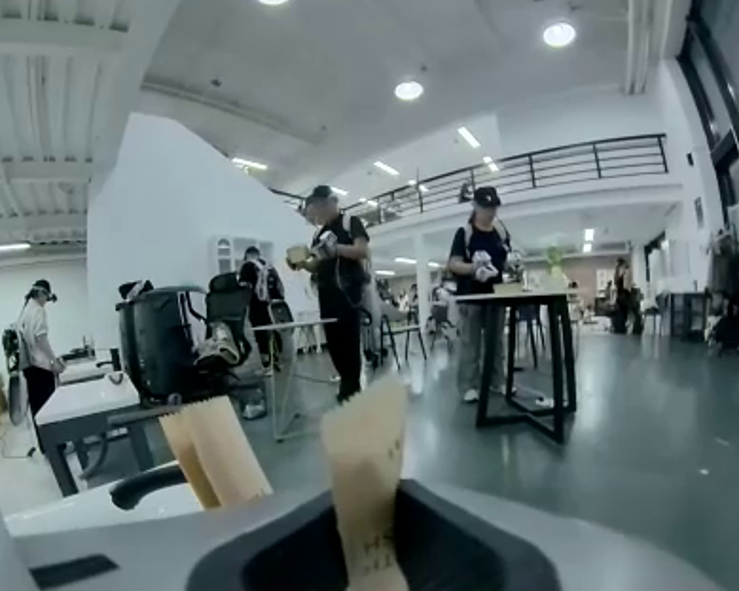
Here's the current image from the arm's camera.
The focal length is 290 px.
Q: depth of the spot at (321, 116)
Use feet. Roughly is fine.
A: 22
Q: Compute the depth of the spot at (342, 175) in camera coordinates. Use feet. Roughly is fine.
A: 27
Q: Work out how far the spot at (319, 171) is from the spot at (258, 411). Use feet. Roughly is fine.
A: 26
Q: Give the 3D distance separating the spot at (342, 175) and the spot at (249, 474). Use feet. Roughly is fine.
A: 30
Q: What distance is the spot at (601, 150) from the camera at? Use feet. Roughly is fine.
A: 13
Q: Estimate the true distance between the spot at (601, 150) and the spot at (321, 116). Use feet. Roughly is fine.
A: 20
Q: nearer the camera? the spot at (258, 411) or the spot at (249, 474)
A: spot at (249, 474)
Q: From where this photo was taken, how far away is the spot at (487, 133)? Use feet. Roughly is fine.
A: 21
